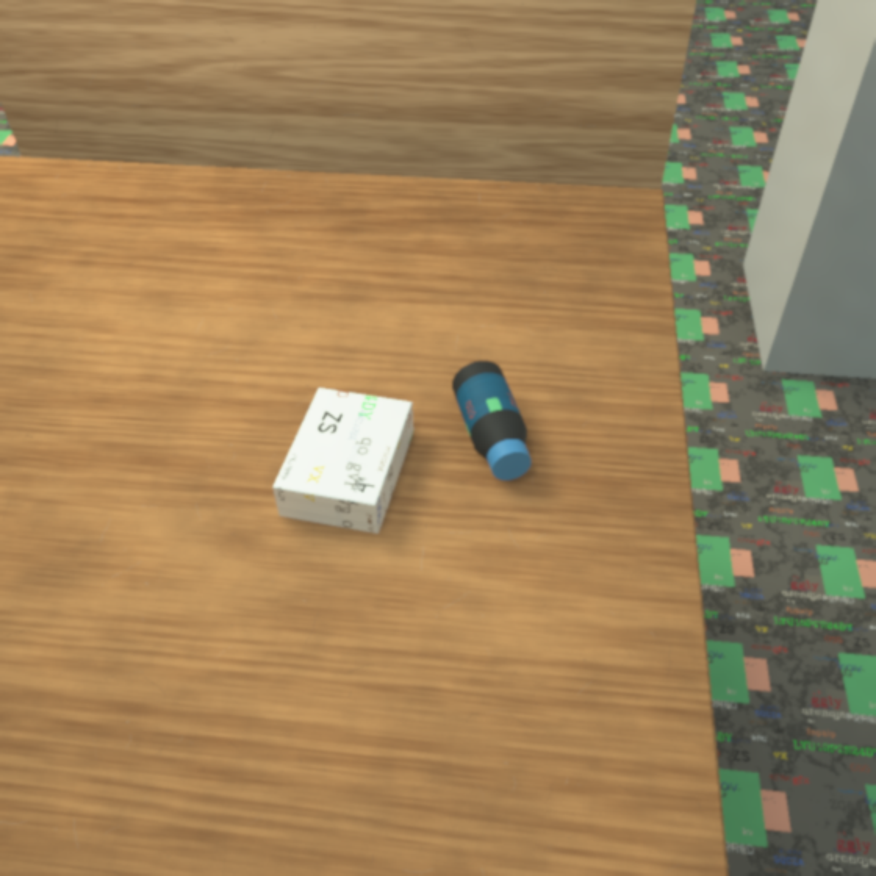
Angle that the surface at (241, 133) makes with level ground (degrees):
90 deg
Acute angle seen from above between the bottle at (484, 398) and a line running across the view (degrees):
76 deg
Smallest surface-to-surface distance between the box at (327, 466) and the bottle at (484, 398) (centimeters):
3.7cm
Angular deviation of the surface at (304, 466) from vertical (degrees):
90 deg
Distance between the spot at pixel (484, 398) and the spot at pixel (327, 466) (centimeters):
12.9cm
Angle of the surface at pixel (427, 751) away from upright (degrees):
90 deg
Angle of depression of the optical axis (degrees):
47 deg
